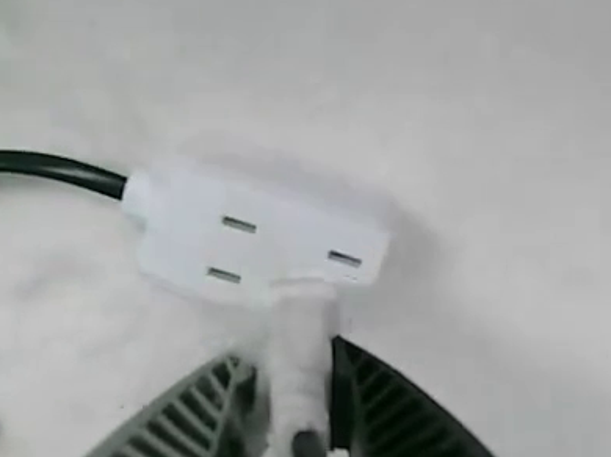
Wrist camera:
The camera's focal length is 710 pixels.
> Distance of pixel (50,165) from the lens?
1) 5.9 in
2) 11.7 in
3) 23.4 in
1
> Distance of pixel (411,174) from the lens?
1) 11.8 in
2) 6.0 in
2
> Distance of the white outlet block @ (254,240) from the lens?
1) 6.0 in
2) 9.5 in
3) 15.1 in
1
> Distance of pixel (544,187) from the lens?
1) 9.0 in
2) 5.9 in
2
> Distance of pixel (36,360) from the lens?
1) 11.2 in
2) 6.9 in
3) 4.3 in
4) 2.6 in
2
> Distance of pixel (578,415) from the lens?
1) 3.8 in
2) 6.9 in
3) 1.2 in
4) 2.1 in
2
